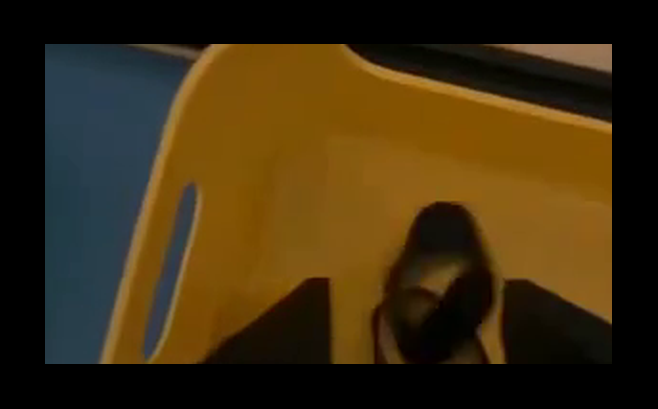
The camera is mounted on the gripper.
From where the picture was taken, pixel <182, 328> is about 17.5 centimeters away.
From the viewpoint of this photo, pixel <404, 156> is 21.9 centimeters away.
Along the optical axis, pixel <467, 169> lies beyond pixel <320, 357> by 13.0 centimeters.
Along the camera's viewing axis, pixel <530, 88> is 22.3 centimeters out.
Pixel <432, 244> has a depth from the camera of 21.1 centimeters.
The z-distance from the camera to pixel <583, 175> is 19.9 centimeters.
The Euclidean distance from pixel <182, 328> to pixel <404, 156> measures 9.5 centimeters.
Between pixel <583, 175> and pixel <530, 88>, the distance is 4.2 centimeters.
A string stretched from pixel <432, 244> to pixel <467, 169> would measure 3.0 centimeters.
